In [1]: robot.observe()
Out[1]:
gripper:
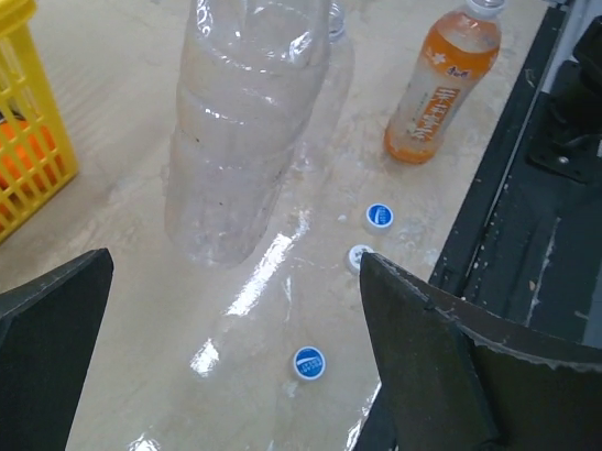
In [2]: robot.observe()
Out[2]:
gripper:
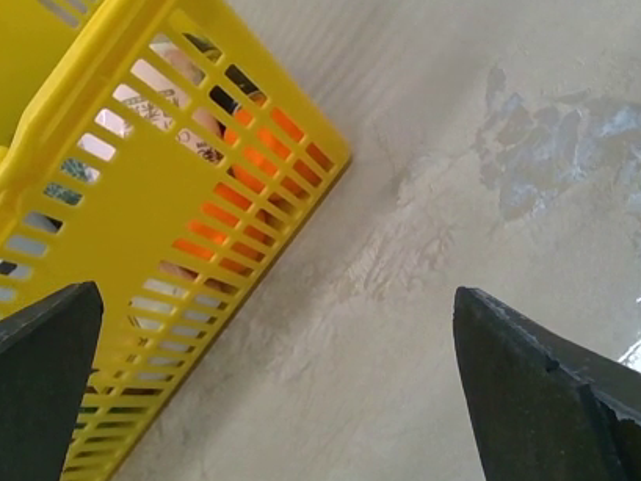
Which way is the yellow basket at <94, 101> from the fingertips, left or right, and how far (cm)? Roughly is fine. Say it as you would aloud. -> Nine centimetres to the left.
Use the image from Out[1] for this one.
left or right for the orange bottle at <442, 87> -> Right.
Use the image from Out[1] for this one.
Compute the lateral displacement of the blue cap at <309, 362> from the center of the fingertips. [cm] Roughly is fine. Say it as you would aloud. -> Six centimetres to the right.
